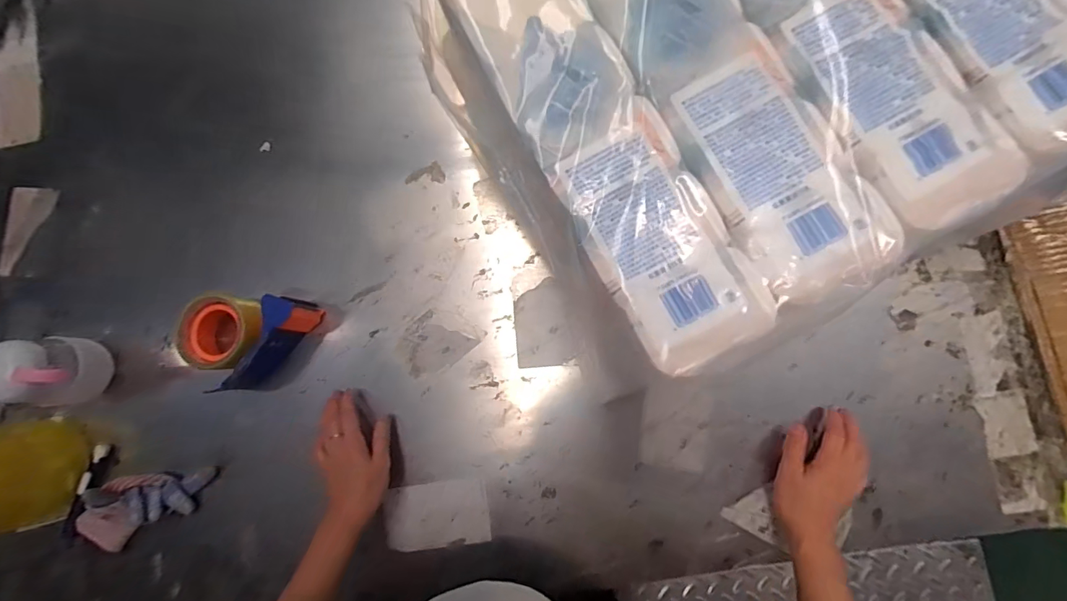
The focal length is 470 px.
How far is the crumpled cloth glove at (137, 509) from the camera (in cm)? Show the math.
Endpoints: (74, 528), (221, 468)
True span: about 18.4 cm
Span in the image = sqrt((221 - 74)^2 + (528 - 468)^2) = 159 px
Distance = focal length * true span / span in the image = 470 * 18.4 / 159 = 54.4 cm
